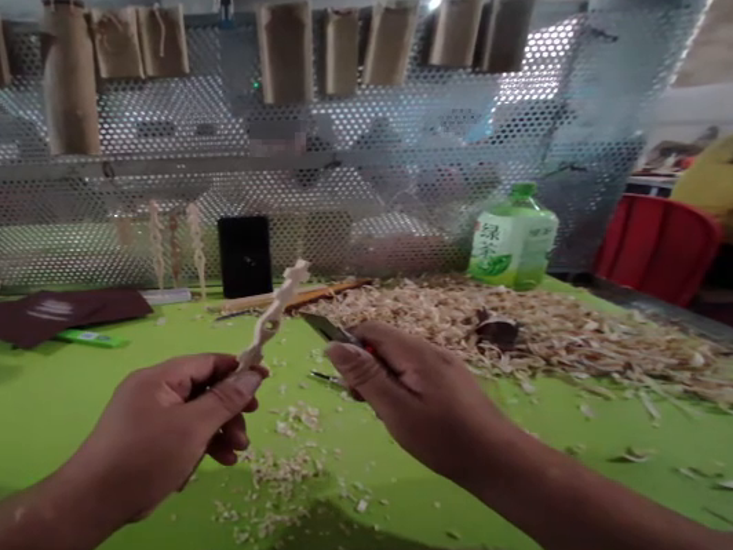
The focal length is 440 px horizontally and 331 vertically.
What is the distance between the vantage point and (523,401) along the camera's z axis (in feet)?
1.562

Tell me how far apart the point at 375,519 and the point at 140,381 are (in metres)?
0.211

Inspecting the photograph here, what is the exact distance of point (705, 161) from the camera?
186.1cm

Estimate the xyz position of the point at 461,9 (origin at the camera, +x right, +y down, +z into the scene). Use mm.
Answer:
(109, -445, 635)

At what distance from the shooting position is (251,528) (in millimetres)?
277

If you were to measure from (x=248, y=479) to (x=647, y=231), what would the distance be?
169.8 cm

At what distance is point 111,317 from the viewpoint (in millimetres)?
553

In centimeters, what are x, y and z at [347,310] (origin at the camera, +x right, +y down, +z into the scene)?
(-2.9, 6.4, 63.3)

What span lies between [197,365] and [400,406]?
0.375ft

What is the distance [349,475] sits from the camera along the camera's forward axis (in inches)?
13.46

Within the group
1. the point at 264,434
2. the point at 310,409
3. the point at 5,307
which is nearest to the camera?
the point at 264,434

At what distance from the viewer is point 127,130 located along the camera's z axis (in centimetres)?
491.9

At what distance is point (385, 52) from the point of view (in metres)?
0.616

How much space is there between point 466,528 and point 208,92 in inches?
194.25

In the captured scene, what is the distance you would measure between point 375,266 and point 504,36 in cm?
45.9

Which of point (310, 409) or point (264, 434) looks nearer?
point (264, 434)

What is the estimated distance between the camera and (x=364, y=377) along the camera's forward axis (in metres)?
0.256

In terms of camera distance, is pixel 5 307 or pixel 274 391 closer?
pixel 274 391

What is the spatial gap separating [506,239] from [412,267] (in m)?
0.176

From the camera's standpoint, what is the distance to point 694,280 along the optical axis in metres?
1.652

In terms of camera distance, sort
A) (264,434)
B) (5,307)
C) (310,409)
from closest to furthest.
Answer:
1. (264,434)
2. (310,409)
3. (5,307)

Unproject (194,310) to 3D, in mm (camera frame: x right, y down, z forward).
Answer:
(-252, 69, 616)
